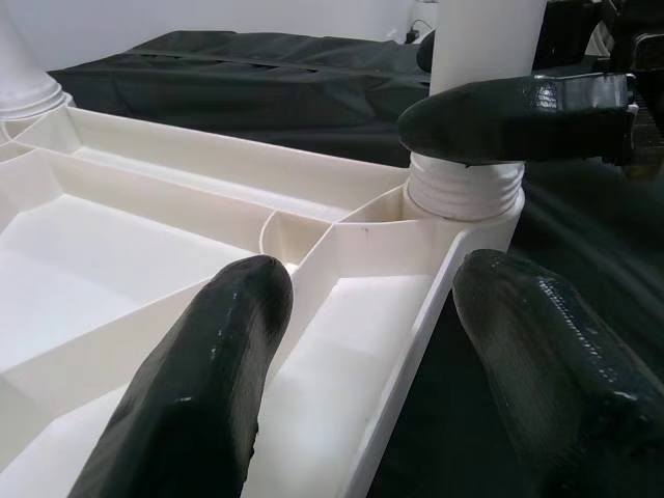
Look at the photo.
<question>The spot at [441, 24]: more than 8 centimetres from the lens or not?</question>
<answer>yep</answer>
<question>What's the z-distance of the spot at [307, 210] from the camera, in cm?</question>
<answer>23.9 centimetres</answer>
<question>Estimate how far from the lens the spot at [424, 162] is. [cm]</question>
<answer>17.6 centimetres</answer>
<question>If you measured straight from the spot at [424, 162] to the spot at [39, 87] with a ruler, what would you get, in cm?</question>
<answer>26.9 centimetres</answer>
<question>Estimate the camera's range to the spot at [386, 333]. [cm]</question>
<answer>16.9 centimetres</answer>
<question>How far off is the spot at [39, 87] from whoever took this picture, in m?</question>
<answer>0.285 metres</answer>
